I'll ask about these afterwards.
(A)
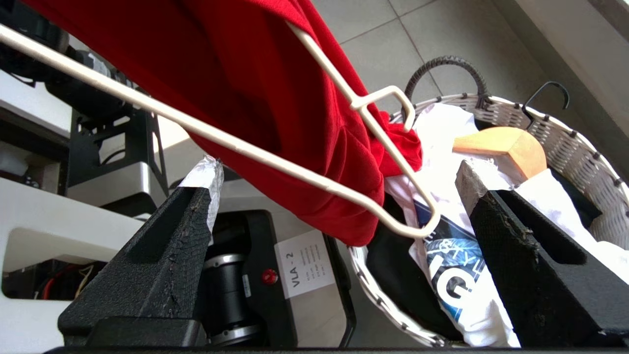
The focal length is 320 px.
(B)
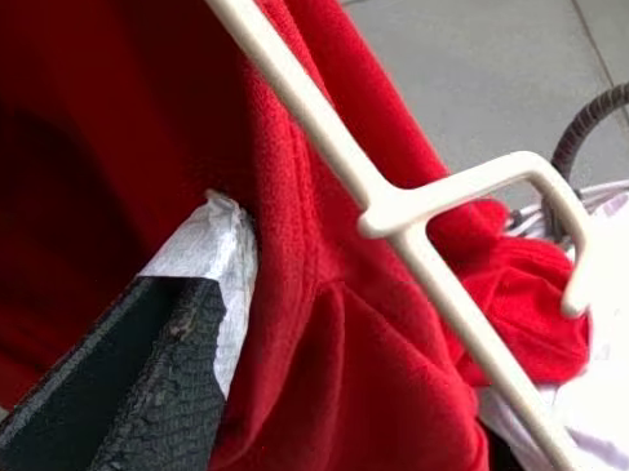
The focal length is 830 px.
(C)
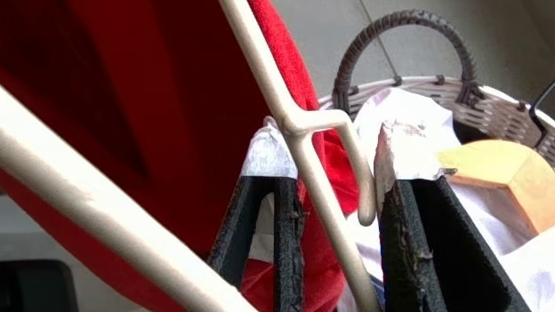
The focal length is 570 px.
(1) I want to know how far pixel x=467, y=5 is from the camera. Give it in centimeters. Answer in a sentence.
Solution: It's 99.6 centimetres away.
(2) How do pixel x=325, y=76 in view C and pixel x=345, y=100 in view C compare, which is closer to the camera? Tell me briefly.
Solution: Closer: pixel x=345, y=100 in view C
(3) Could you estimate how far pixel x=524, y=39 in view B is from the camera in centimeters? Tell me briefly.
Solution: 100.8 centimetres.
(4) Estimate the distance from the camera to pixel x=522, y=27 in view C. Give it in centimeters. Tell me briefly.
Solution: Somewhere near 96.3 centimetres.
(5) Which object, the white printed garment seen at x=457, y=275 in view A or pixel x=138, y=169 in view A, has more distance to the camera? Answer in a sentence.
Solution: It's pixel x=138, y=169 in view A.
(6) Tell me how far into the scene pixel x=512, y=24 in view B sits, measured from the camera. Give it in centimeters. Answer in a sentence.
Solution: I'd say 102.6 centimetres.
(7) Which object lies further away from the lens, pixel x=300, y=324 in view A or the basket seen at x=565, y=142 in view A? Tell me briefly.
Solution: Looks like pixel x=300, y=324 in view A.
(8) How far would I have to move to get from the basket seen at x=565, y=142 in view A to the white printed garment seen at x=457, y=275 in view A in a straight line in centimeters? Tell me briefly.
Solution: Roughly 24.7 centimetres in a straight line.
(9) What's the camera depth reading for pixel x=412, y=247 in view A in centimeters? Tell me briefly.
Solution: 46.4 centimetres.
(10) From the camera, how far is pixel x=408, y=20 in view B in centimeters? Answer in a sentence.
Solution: It's roughly 106.2 centimetres from the lens.
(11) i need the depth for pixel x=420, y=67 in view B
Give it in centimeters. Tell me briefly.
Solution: Depth: 102.0 centimetres.
